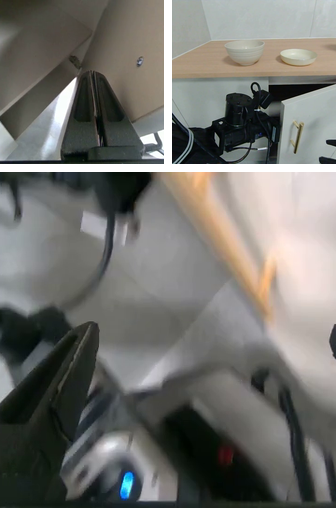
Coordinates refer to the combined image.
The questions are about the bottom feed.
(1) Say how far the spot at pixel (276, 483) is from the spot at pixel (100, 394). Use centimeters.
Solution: Straight line: 37.6 centimeters.
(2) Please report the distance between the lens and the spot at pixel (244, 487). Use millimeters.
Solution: Roughly 575 millimeters.
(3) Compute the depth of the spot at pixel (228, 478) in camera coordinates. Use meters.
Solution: Somewhere near 0.588 meters.
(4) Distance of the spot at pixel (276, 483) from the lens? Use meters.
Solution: I'd say 0.570 meters.
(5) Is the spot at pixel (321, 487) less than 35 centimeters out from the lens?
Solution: No
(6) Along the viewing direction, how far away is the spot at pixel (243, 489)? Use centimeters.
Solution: Roughly 57.4 centimeters from the viewpoint.
